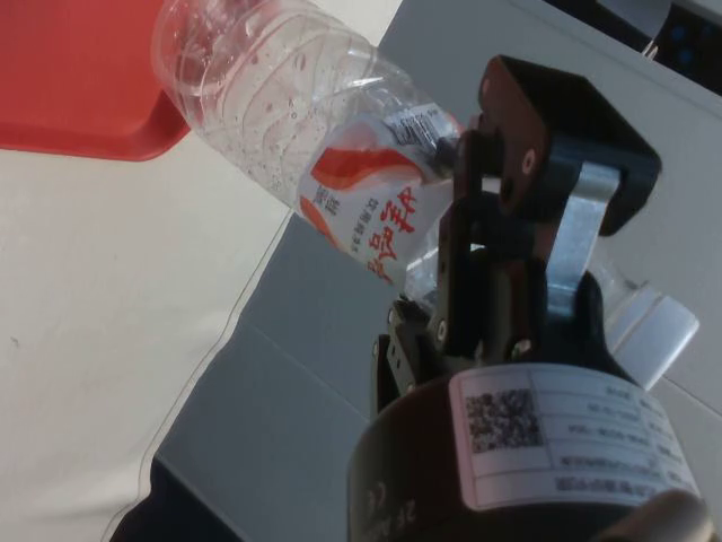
Prompt: distance camera the tray at pixel 68,79
Measure in mm.
Response: 382

Prompt: How distant is pixel 64,219 from the tray at pixel 68,79 (mm)?
Response: 101

Prompt: what depth is pixel 281,510 at
Measure in mm.
Response: 1350

